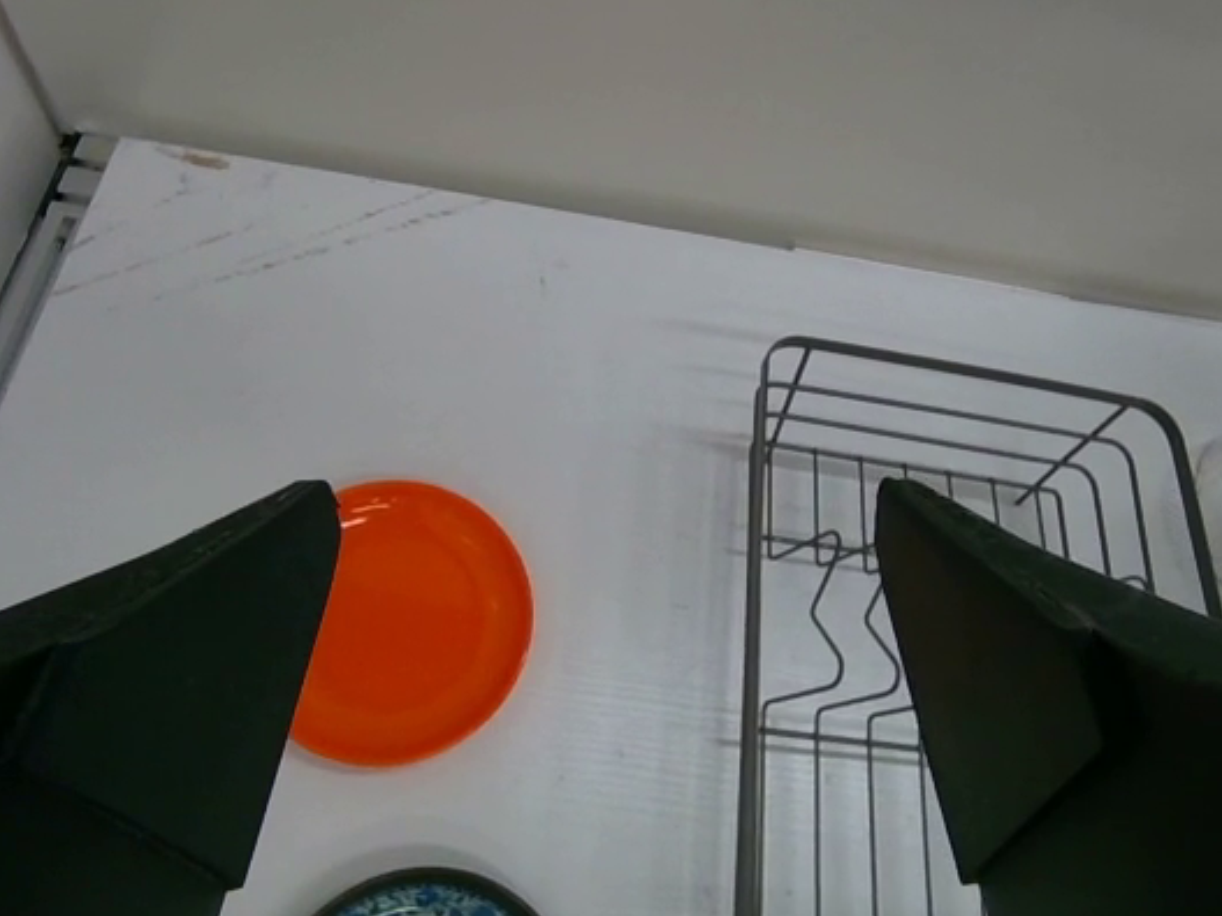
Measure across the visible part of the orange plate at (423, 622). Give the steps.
Real size ≈ 14.9 cm
Edges: (394, 765), (449, 490)
Apparent size = √((449 - 394)² + (765 - 490)²) = 280 px
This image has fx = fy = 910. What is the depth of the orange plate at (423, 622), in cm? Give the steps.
Depth = focal length · real size / apparent size = 910 · 14.9 / 280 = 48.4 cm
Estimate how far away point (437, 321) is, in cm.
58.4
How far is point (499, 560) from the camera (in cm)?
51.5
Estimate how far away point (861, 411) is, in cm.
61.3
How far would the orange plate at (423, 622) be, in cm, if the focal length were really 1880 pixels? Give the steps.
Depth = focal length · real size / apparent size = 1880 · 14.9 / 280 = 100.0 cm
